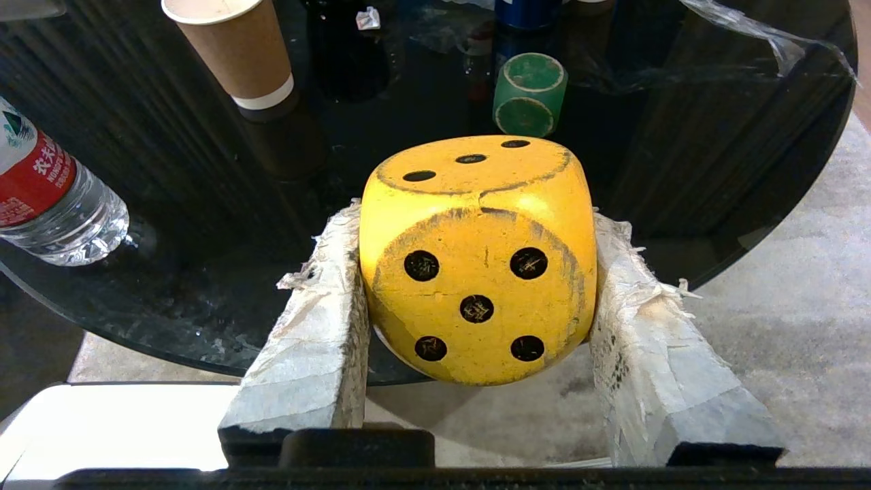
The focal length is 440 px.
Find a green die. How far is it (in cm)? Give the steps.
Position in the image: (530, 95)
Endpoints: (495, 88), (563, 100)
Apparent size = sqrt((563 - 495)^2 + (100 - 88)^2) = 69 px
True size ≈ 5.2 cm
Distance from the camera = focal length * true size / apparent size = 440 * 5.2 / 69 = 33.2 cm
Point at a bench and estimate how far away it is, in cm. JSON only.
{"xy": [203, 224], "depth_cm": 33.6}
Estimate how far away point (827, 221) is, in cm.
78.7
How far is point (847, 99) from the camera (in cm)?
36.4
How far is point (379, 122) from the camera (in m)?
0.378
